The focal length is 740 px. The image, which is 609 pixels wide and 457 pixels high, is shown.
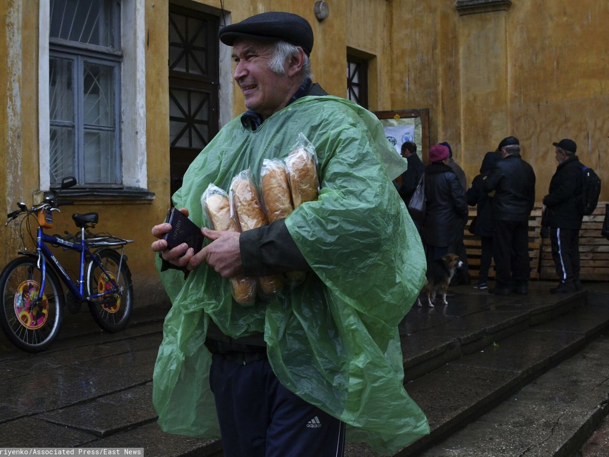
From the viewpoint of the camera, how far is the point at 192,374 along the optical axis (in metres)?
2.46

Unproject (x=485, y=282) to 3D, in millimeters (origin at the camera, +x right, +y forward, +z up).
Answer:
(2501, 10325, -743)

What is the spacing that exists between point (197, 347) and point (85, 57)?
5.67m

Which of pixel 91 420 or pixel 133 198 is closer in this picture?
pixel 91 420

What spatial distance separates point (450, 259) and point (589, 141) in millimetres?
5158

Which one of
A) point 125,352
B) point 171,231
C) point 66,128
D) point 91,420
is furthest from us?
point 66,128

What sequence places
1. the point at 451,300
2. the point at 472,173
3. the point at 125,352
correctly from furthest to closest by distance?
the point at 472,173
the point at 451,300
the point at 125,352

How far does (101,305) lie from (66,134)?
1.79m

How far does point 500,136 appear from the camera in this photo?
12.9 m

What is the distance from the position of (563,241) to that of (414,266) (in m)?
7.96

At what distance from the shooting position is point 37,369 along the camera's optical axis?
519cm

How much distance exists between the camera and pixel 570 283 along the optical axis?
963 cm

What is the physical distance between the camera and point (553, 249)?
982 cm

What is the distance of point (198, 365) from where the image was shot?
2451mm

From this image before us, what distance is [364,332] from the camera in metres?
2.08

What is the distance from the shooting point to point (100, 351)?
5.84 m

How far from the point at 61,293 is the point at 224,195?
4304 mm

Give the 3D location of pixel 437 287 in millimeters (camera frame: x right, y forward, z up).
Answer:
(1528, 8524, -675)

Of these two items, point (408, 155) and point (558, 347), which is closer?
point (558, 347)

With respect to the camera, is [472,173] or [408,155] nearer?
[408,155]

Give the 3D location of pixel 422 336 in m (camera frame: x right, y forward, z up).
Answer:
(1.03, 6.44, -0.93)

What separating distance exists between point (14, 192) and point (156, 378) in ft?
14.5

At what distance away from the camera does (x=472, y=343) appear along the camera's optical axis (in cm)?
654
